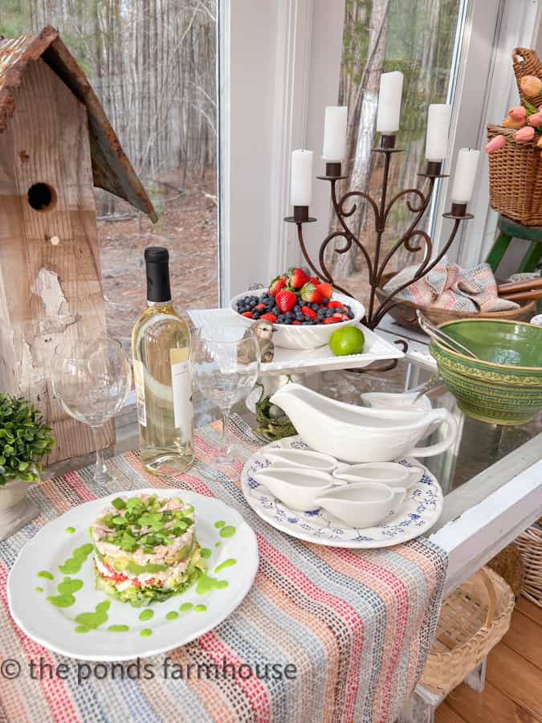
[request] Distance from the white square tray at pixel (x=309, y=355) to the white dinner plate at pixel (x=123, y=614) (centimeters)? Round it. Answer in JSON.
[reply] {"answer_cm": 55}
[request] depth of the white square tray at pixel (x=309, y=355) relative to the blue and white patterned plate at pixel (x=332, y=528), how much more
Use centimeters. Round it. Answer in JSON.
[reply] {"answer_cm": 32}
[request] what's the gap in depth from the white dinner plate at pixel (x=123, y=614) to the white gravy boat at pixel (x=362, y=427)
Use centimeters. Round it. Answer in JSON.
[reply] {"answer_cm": 18}
